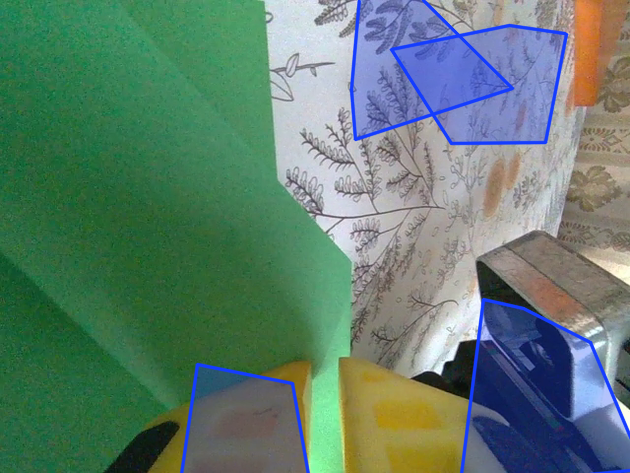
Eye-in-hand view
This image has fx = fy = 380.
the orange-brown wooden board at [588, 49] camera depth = 13 inches
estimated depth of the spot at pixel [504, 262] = 5 inches
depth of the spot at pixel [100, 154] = 2 inches
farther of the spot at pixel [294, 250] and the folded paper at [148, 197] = the spot at pixel [294, 250]
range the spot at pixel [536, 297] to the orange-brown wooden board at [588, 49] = 13 inches
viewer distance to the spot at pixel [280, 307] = 3 inches
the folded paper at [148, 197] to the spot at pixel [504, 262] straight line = 4 inches
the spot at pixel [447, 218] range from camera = 8 inches
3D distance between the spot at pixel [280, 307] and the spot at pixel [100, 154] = 2 inches
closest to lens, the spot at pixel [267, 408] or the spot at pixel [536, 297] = the spot at pixel [267, 408]
